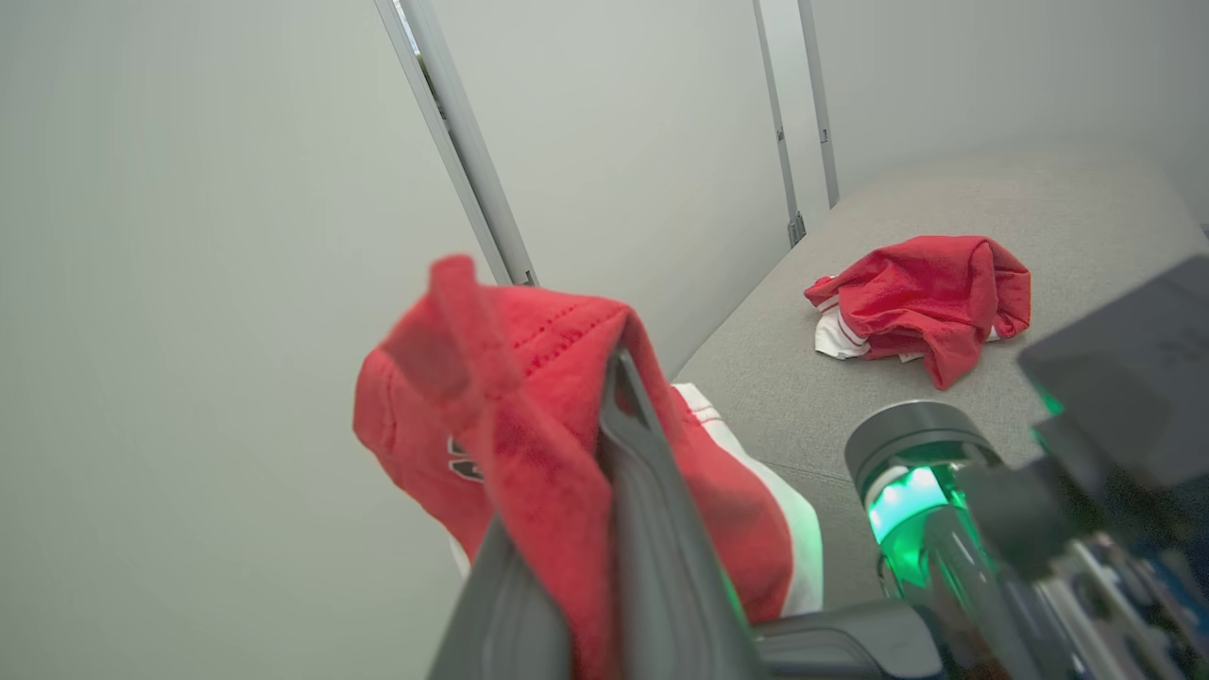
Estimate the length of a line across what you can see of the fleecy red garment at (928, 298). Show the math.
True size ≈ 13.3 cm
Edges: (889, 246), (976, 361)
Size in the image = √((976 − 889)² + (361 − 246)²) = 144 px
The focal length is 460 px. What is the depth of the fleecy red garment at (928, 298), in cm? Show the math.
Distance = focal length × true size ÷ size in the image = 460 × 13.3 ÷ 144 = 42.5 cm
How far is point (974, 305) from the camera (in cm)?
40.1
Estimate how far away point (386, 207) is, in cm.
58.2
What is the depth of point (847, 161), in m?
1.39
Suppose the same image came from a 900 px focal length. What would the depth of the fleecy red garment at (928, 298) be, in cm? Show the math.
Distance = focal length × true size ÷ size in the image = 900 × 13.3 ÷ 144 = 83.1 cm
